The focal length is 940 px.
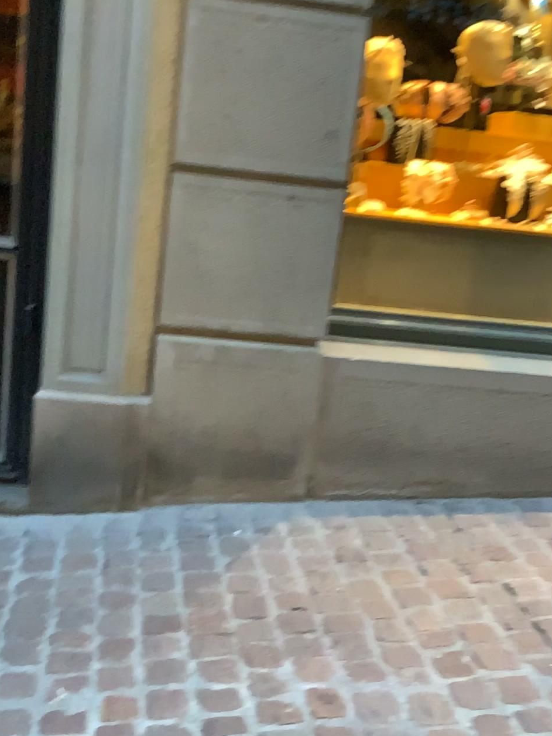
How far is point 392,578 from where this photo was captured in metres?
2.51

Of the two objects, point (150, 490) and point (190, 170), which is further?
point (150, 490)

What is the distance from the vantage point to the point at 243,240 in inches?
108

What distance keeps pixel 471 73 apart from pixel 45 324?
1742 millimetres

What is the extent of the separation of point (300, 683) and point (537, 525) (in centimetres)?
112

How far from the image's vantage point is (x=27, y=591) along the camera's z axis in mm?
2371

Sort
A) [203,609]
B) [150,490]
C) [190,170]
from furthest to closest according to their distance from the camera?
[150,490] → [190,170] → [203,609]

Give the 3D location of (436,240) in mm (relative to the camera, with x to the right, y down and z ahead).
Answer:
(544, -434, 3180)

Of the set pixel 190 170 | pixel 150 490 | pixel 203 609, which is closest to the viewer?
pixel 203 609

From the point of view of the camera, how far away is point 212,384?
2846 mm

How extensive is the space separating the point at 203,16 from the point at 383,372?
1.17 m

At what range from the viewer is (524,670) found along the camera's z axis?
211 cm

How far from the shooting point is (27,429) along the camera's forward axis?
281cm

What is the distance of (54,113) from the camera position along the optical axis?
2.61 meters

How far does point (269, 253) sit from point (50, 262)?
640 mm

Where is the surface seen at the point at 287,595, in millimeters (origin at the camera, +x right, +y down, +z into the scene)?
(28, 579, 2399)

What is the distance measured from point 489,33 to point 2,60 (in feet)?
5.44

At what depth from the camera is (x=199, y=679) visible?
203cm

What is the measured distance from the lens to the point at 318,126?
2687 mm

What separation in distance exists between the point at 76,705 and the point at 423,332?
166 centimetres

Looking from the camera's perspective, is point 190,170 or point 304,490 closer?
point 190,170

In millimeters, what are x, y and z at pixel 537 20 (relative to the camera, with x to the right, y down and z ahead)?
(908, -1206, 3239)
